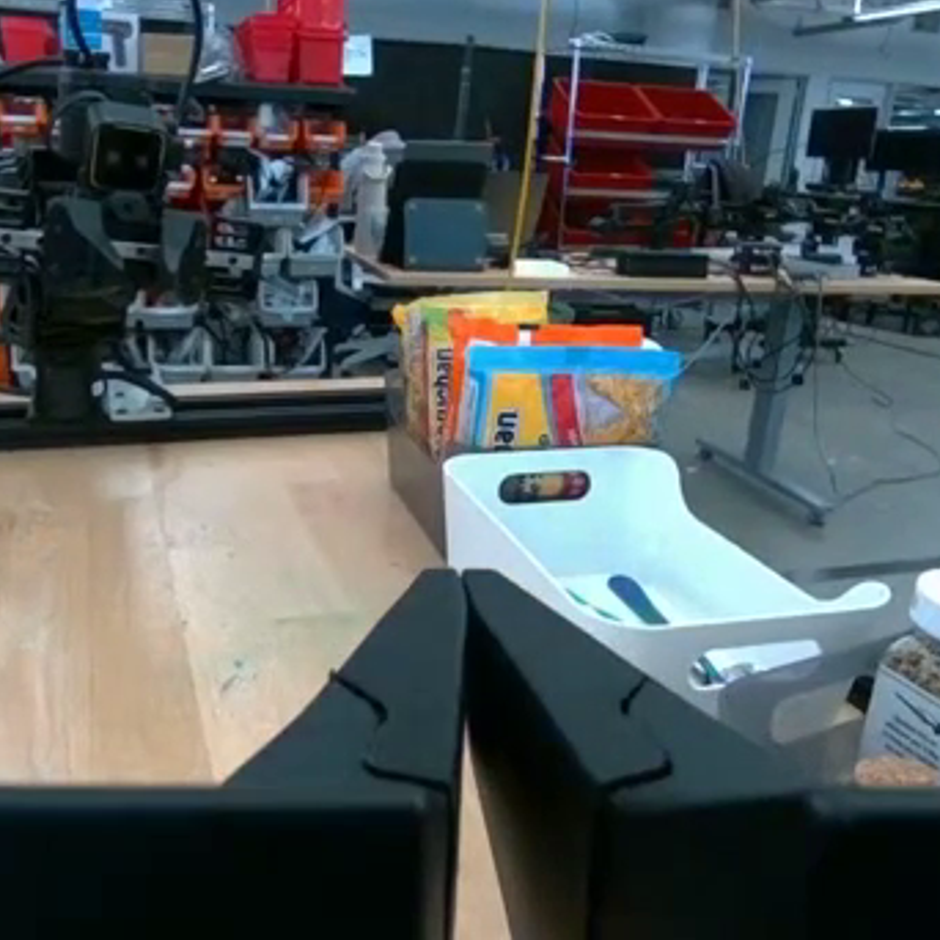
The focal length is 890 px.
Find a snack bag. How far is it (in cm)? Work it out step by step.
Location: (551, 394)
Edge pixels: (567, 445), (570, 346)
Apparent size = sqrt((570 - 567)**2 + (445 - 346)**2) = 99 px
Physical size ~ 5.7 cm
Distance = focal length * physical size / apparent size = 890 * 5.7 / 99 = 51.2 cm
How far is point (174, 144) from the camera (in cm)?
58.2
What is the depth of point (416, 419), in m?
0.640
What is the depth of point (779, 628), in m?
0.329
